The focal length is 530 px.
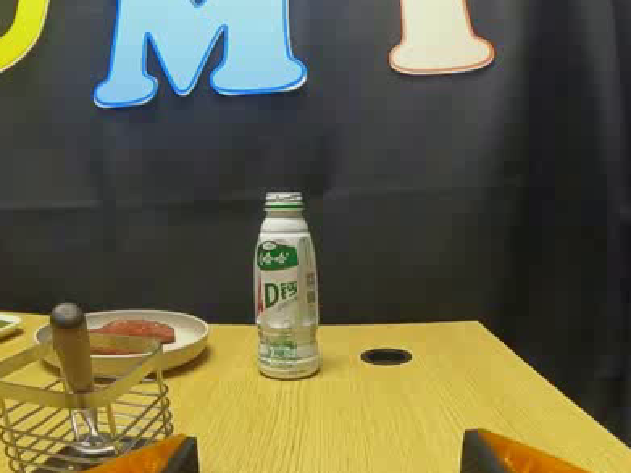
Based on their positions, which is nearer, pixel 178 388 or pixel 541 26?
pixel 178 388

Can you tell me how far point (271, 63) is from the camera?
77.3 centimetres

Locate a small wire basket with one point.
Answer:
(84, 426)

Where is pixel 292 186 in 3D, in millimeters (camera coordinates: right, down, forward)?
(-34, -84, 772)

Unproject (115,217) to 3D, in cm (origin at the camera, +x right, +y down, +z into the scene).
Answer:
(-31.3, -3.4, 78.7)

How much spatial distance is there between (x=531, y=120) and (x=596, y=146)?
11.1cm

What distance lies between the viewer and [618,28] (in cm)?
67.1

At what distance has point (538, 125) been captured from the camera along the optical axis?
0.739 m

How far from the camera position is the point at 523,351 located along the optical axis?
74.6cm

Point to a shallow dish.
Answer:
(191, 334)

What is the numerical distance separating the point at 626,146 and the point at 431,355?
1.561 feet

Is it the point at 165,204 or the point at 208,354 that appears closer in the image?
the point at 208,354

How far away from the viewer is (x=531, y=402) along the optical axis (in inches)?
15.78

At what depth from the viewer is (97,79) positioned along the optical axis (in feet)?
2.581

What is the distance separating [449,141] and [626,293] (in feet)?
1.242

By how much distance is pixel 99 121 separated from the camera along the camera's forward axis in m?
0.787

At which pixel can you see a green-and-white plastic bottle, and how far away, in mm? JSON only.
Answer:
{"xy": [286, 286], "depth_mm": 478}

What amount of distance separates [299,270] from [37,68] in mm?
673

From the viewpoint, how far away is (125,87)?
785 mm
